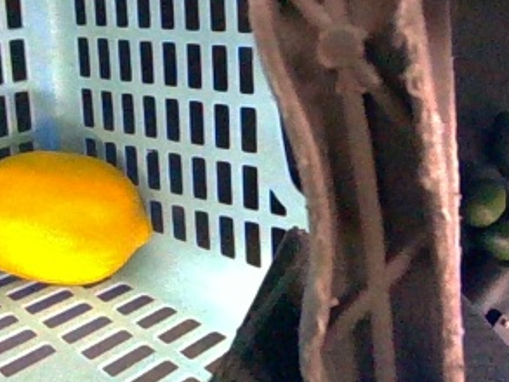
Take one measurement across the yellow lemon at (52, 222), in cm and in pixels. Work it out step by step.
Real size ≈ 6.1 cm
Opposite edges: (52, 151), (52, 282)
Apparent size = 282 − 151 = 131 px
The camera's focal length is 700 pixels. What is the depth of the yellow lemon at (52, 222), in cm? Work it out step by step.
Distance from the camera = focal length × real size / apparent size = 700 × 6.1 / 131 = 32.6 cm
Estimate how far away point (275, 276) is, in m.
0.11
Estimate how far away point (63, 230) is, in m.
0.31
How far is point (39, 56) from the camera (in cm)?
35.9
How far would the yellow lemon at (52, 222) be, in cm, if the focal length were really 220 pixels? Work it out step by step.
Distance from the camera = focal length × real size / apparent size = 220 × 6.1 / 131 = 10.2 cm
